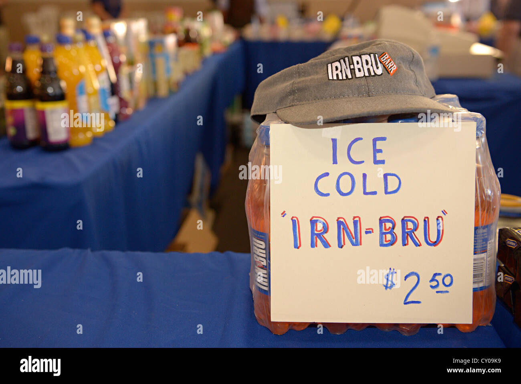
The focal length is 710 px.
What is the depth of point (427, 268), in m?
0.81
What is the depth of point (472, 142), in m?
0.79
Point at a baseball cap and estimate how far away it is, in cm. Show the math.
Position in the image: (349, 85)
Edges: (254, 98), (426, 76)
Span in the image = sqrt((426 - 254)^2 + (98 - 76)^2) = 173 px
True span: about 20.0 cm
Depth = focal length * true span / span in the image = 710 * 20.0 / 173 = 82.1 cm
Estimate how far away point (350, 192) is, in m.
0.80
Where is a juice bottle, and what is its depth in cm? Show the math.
Position in the image: (262, 232)
Edges: (267, 116), (271, 331)
Span in the image = sqrt((271 - 267)^2 + (331 - 116)^2) = 215 px
True span: about 25.1 cm
Depth = focal length * true span / span in the image = 710 * 25.1 / 215 = 82.9 cm
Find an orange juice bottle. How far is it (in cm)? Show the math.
Position in the image: (483, 232)
Edges: (482, 325), (483, 118)
Span in the image = sqrt((483 - 482)^2 + (325 - 118)^2) = 207 px
True span: about 23.8 cm
Depth = focal length * true span / span in the image = 710 * 23.8 / 207 = 81.6 cm
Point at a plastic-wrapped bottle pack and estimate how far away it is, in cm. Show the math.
Position in the image: (480, 230)
Edges: (251, 240), (497, 220)
Span in the image = sqrt((497 - 251)^2 + (240 - 220)^2) = 247 px
True span: about 28.6 cm
Depth = focal length * true span / span in the image = 710 * 28.6 / 247 = 82.2 cm
